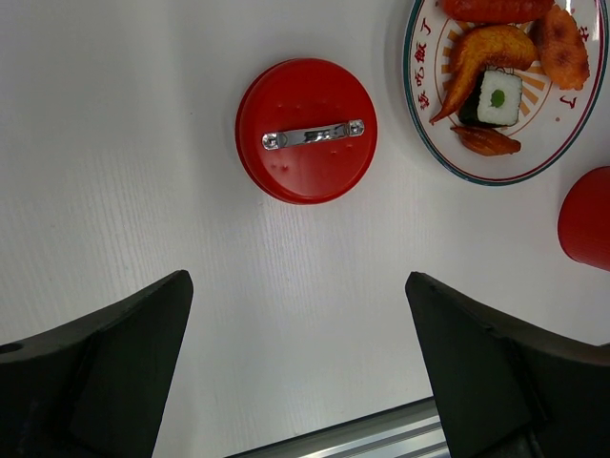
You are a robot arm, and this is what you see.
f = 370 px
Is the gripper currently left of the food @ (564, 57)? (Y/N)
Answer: Y
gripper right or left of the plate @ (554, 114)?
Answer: left
